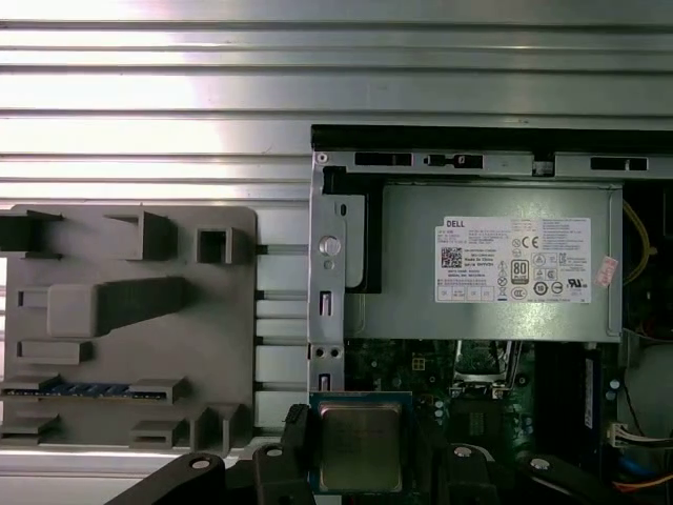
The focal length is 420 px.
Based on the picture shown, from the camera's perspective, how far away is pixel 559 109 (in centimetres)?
36.4

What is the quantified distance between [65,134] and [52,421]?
0.828 feet

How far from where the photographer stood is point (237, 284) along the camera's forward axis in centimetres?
36.0

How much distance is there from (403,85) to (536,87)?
0.12m

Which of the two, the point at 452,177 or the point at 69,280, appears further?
the point at 69,280

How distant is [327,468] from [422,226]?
0.384 feet

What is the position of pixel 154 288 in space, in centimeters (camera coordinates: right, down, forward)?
(-13.5, 2.3, 30.6)

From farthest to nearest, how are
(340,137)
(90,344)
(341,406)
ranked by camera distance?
(90,344), (340,137), (341,406)

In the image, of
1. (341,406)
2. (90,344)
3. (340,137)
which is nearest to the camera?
(341,406)

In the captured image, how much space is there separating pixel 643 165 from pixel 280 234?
0.26m

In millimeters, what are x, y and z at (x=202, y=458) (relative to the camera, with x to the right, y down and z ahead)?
(-34, 51, 104)

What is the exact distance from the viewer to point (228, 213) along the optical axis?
0.36m

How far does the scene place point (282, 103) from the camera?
1.206ft

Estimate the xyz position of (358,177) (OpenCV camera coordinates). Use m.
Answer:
(0.010, -0.038, 0.197)

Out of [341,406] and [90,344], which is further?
[90,344]

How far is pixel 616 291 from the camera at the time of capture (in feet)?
0.67

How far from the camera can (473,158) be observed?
19.6cm

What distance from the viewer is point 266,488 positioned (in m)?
0.09

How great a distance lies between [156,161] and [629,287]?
0.42 metres

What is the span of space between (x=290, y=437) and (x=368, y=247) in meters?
0.10

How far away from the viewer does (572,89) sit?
14.35 inches

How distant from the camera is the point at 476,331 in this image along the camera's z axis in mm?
205

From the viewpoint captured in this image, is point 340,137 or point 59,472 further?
point 59,472
